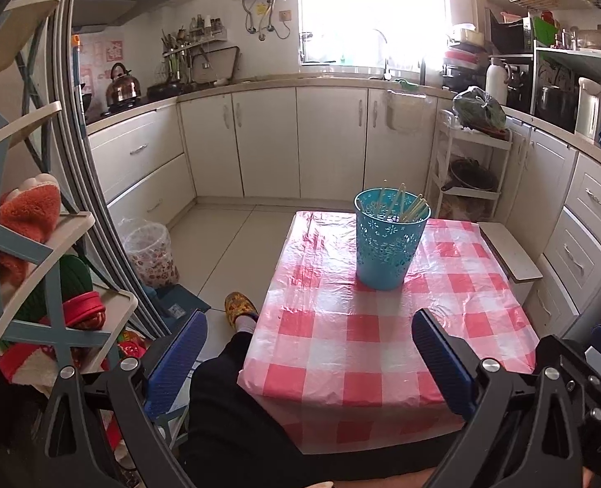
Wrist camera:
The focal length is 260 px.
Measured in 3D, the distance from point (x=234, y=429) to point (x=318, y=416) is 12.2 cm.
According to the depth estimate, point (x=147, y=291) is 71.5 cm from the camera.
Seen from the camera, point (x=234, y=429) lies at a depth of 25.8 cm.
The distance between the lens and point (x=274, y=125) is 128.5 cm.
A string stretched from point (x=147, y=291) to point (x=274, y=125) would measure 104.4 cm.
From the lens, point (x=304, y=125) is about 125.6 cm away.
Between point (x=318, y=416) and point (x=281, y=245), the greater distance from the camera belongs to point (x=281, y=245).
